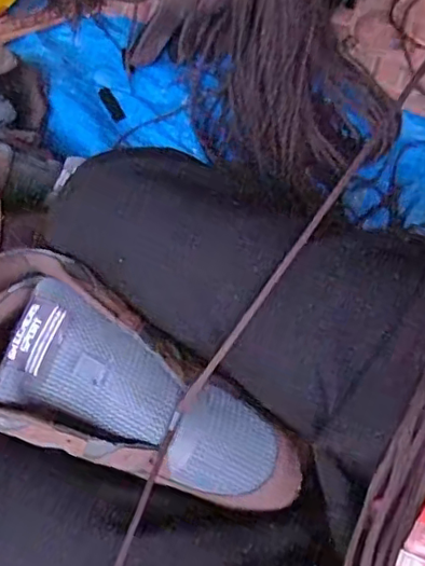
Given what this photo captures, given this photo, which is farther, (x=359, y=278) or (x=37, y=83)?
(x=37, y=83)

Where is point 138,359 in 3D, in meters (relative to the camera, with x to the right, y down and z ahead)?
(-0.044, 0.045, 0.363)

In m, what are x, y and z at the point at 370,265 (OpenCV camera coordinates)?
(0.095, -0.011, 0.377)

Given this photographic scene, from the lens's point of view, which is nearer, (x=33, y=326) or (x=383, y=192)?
(x=33, y=326)

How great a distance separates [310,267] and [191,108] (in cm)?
49.7

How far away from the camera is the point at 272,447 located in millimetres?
381

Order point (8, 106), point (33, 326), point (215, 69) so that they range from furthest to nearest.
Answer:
point (215, 69) > point (8, 106) > point (33, 326)

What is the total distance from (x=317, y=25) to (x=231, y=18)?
0.11m

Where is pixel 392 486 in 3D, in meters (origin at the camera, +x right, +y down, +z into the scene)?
(0.100, 0.114, 0.359)

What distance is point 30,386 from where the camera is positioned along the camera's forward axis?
0.35m

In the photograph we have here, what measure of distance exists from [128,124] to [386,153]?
35.2 cm

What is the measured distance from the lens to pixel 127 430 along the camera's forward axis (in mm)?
358

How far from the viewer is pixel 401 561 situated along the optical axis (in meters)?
0.30

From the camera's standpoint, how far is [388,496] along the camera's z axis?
0.36 metres

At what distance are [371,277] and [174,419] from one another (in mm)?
145

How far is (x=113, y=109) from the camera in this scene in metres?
0.84

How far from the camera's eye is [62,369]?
351 mm

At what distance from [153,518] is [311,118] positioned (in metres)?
0.57

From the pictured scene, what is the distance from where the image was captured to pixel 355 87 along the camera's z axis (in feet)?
2.67

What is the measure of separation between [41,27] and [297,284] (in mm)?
683

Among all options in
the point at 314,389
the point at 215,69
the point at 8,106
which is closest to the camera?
the point at 314,389

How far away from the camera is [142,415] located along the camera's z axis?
358 mm

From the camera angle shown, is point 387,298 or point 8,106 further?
point 8,106
